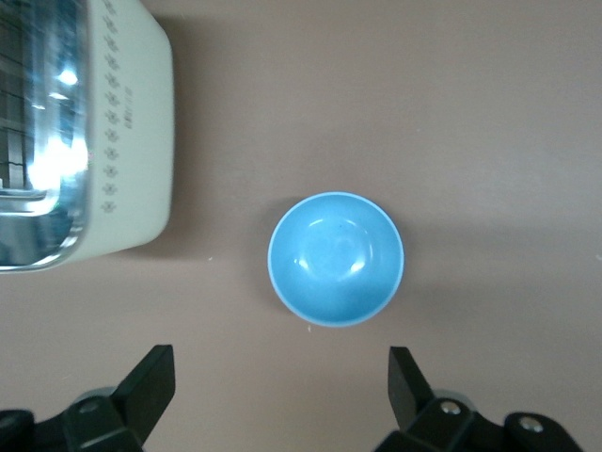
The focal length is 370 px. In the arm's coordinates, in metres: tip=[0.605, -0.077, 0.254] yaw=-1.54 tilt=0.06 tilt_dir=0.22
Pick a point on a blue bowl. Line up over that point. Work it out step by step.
Blue bowl: pixel (335, 253)
Spot straight below the gripper: (297, 281)
Offset right in the picture: about 0.042 m
Offset up in the picture: about 0.028 m
Picture right, in the arm's axes = (cos(yaw), sin(yaw)) = (cos(-1.54), sin(-1.54)) = (0.031, -1.000)
Picture up, in the arm's axes = (-sin(yaw), cos(yaw)) = (1.000, 0.031)
Move = offset right * picture right + offset up * picture up = 0.042 * (0.031, -1.000) + 0.028 * (1.000, 0.031) = (0.029, -0.041) m
Goal = tip + move = (0.605, -0.077) + (0.029, -0.041) = (0.634, -0.118) m
Length of the move = sqrt(0.029^2 + (-0.041)^2) = 0.050 m
Lined up before the move (within 0.02 m)? 0.050 >= 0.02, so no
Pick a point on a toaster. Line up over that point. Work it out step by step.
Toaster: pixel (87, 71)
Spot straight below the gripper: (297, 281)
Offset right in the picture: about -0.129 m
Offset up in the picture: about 0.167 m
Picture right, in the arm's axes = (cos(yaw), sin(yaw)) = (cos(-1.54), sin(-1.54)) = (0.031, -1.000)
Picture up, in the arm's axes = (-sin(yaw), cos(yaw)) = (1.000, 0.031)
Move = offset right * picture right + offset up * picture up = -0.129 * (0.031, -1.000) + 0.167 * (1.000, 0.031) = (0.163, 0.134) m
Goal = tip + move = (0.605, -0.077) + (0.163, 0.134) = (0.768, 0.057) m
Length of the move = sqrt(0.163^2 + 0.134^2) = 0.211 m
Lined up before the move (within 0.02 m)? 0.211 >= 0.02, so no
